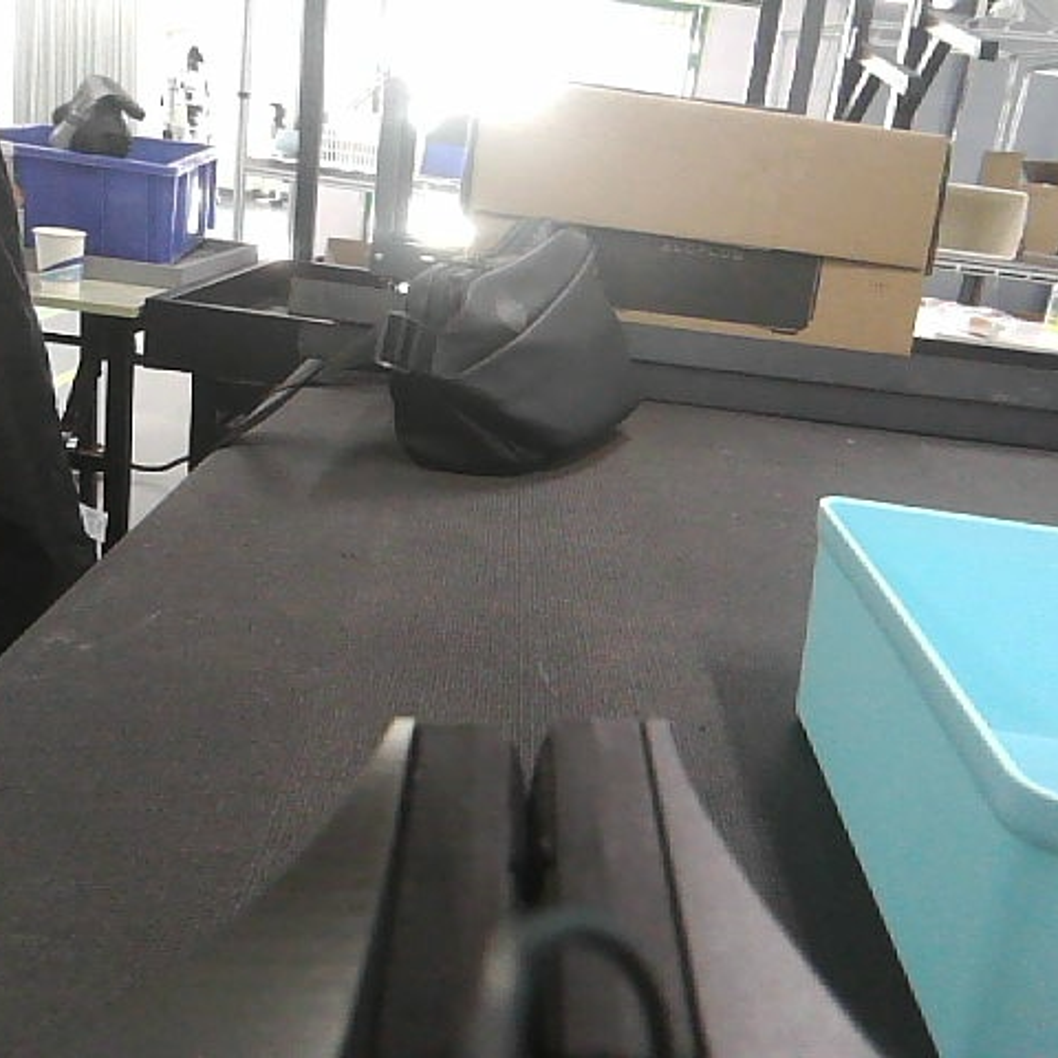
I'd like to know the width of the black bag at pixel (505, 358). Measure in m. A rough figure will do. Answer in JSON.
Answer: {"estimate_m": 0.18}
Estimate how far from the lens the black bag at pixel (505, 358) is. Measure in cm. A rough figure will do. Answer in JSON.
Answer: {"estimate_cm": 85}
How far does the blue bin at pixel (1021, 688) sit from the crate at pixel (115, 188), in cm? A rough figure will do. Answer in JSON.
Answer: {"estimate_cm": 176}
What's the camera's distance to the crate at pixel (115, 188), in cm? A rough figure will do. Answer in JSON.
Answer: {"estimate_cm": 188}
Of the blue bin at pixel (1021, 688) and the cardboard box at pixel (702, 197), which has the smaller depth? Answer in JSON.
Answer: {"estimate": "blue bin"}
